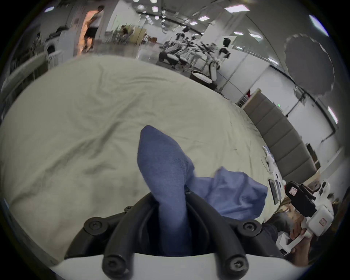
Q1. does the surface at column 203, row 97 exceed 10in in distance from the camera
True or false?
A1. True.

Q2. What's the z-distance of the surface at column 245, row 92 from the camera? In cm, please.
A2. That's 217.0cm.

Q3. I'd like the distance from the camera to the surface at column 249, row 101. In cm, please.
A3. The depth is 103.9cm.

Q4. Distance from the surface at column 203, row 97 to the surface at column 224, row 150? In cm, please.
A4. About 43.5cm, straight-line.

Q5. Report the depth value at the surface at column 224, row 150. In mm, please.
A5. I'd estimate 379mm.

